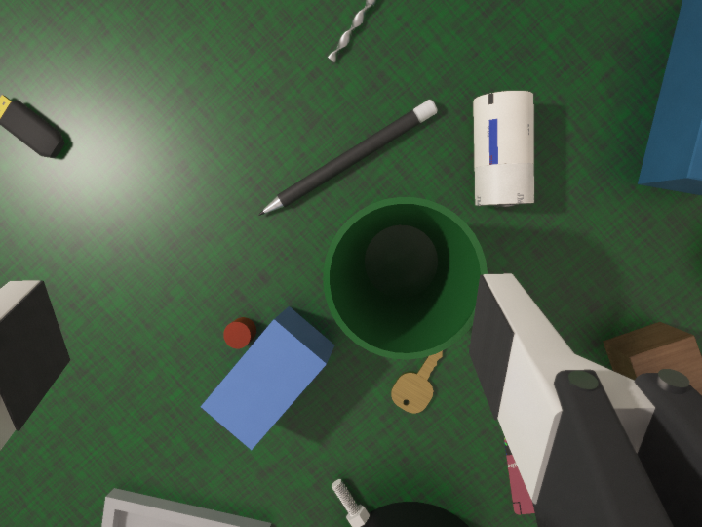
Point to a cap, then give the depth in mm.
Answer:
[240, 333], 312 mm

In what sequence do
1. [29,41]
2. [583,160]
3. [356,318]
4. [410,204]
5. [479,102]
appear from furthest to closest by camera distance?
[29,41] > [583,160] > [479,102] > [356,318] > [410,204]

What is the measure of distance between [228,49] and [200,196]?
9.4 centimetres

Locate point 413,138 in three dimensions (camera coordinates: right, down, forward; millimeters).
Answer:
(39, -78, 305)

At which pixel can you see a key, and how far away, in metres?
(415, 386), 0.317 metres

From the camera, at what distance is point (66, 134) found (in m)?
0.32

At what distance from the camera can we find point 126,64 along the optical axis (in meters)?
0.32

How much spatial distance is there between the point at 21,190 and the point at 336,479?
286 mm

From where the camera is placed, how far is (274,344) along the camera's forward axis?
0.28 m

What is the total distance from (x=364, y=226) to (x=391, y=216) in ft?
0.06

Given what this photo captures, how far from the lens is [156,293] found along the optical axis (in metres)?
0.33

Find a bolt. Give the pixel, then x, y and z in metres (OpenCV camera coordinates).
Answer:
(350,505), at (0.000, 0.158, 0.322)

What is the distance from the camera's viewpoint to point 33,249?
33.3 centimetres

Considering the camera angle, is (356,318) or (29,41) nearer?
(356,318)

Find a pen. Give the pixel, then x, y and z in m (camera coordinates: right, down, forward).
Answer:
[352,156], at (0.001, -0.065, 0.300)

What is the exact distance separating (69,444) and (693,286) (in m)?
0.42

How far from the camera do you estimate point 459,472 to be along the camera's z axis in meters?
0.32

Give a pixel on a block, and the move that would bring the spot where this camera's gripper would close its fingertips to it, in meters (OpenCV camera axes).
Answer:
[269,377], offset (-0.027, 0.052, 0.163)

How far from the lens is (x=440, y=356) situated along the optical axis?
31.4 cm

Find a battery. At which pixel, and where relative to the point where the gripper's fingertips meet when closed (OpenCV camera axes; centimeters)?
(504, 148), offset (10.4, -7.6, 14.8)

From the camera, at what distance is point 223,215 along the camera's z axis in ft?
1.05

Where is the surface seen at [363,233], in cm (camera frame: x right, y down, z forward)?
(0.7, -1.6, 26.5)

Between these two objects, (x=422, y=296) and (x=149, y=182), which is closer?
(x=422, y=296)
